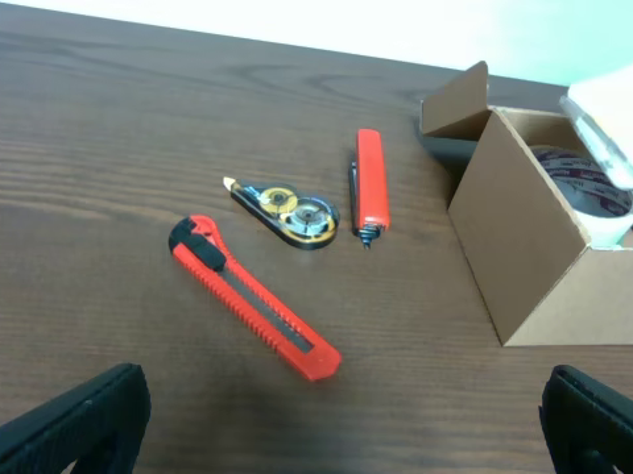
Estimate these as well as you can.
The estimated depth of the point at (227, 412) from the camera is 22.3 centimeters.
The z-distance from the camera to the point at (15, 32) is 47.9 centimeters.
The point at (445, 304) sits 29.4 centimeters from the camera.
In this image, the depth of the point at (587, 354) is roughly 27.8 centimeters.
